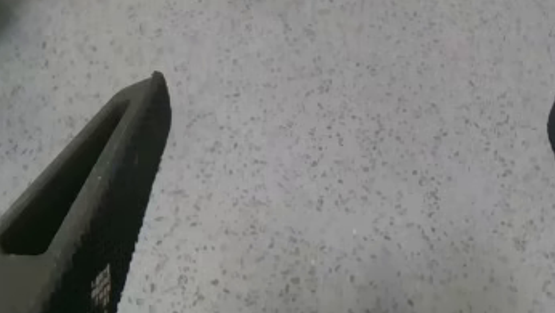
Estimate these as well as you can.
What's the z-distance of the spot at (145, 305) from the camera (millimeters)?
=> approximately 264 mm
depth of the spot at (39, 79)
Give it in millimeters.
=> approximately 369 mm
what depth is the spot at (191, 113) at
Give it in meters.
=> approximately 0.345 m
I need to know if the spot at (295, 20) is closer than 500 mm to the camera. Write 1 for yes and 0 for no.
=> 1
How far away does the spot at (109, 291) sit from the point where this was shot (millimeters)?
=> approximately 93 mm
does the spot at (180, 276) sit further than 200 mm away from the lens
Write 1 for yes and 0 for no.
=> 1
